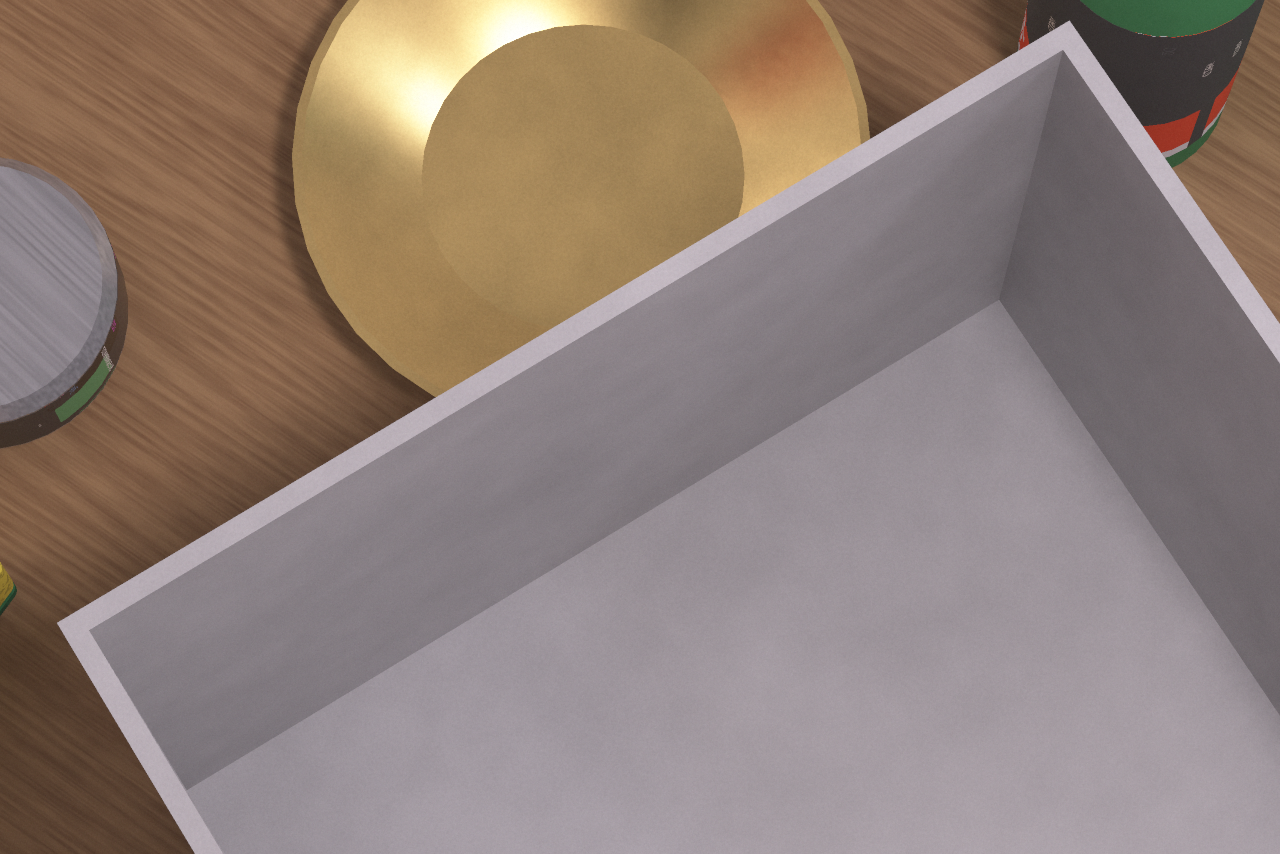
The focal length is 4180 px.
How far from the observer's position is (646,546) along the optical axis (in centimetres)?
126.3

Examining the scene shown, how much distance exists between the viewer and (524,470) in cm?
113.9

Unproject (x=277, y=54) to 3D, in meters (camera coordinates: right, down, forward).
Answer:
(-0.113, -0.117, 1.309)

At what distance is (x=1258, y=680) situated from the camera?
1248 mm

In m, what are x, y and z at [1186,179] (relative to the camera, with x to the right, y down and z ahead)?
(0.169, -0.077, 1.296)

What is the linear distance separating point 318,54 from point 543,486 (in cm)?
18.9

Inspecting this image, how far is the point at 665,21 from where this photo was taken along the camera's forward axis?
130.4 cm

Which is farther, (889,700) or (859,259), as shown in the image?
(889,700)

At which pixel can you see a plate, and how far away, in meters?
[546,155], 1.295 meters

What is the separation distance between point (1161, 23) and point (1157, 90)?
2.12 inches

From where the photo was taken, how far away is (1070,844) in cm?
123.8

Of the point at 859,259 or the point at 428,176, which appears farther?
the point at 428,176

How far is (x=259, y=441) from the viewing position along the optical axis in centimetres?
127.5

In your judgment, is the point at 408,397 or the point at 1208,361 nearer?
the point at 1208,361

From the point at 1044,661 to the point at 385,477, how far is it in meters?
0.27

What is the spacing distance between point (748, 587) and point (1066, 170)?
0.19 meters

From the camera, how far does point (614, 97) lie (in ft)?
4.26

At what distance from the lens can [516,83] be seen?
1.30 meters
